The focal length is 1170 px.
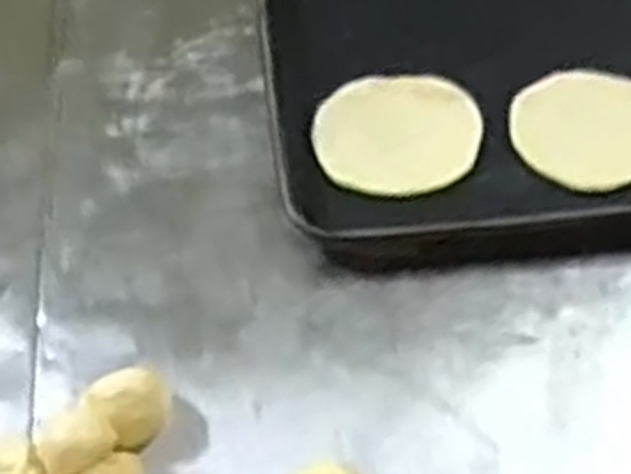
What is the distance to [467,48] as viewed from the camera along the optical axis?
954 millimetres

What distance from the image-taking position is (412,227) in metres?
0.78

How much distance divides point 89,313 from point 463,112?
29.2 cm

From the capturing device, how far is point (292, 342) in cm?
72.7

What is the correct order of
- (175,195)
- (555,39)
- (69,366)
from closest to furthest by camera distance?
(69,366) → (175,195) → (555,39)

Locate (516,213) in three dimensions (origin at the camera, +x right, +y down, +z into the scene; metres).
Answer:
(0.136, -0.016, 0.783)

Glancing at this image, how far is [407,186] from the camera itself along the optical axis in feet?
2.63

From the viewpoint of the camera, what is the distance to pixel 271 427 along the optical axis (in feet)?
2.27

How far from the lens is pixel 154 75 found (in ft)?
2.83

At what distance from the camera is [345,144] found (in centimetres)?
82.1

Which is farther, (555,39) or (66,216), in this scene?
(555,39)

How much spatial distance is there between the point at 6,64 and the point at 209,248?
229 mm

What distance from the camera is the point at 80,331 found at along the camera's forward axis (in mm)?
742

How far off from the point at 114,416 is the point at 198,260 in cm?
13.4

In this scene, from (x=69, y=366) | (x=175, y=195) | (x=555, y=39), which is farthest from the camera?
(x=555, y=39)

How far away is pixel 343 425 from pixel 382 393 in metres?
0.03

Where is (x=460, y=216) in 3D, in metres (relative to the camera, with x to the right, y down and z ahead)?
(0.097, -0.014, 0.783)

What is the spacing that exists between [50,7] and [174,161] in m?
0.19

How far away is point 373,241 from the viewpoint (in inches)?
30.24

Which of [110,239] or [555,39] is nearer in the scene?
[110,239]

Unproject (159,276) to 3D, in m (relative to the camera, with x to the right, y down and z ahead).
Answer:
(-0.099, 0.026, 0.760)

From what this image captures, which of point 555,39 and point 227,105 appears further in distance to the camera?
point 555,39

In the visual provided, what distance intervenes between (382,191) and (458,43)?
0.695 ft
